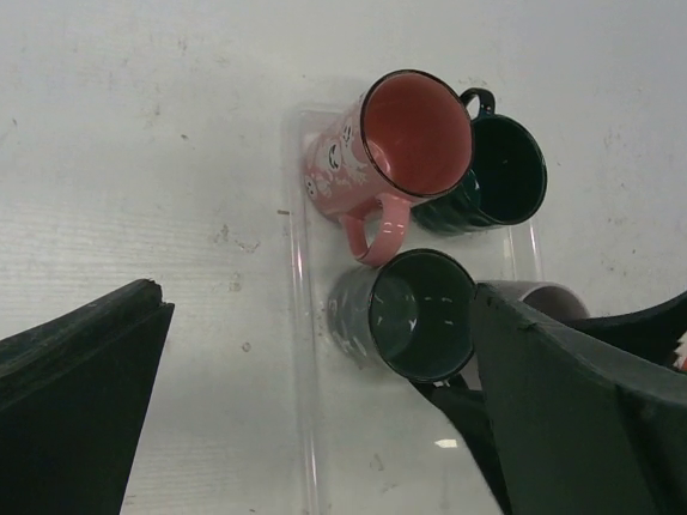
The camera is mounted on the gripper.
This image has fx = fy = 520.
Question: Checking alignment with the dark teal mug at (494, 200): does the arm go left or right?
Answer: right

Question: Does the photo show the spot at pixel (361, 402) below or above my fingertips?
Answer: Below.

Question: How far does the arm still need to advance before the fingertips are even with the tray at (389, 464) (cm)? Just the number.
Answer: 4.0

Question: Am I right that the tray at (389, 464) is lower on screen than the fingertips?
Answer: Yep.

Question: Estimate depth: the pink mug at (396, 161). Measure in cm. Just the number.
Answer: 43.5

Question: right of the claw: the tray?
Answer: Yep.

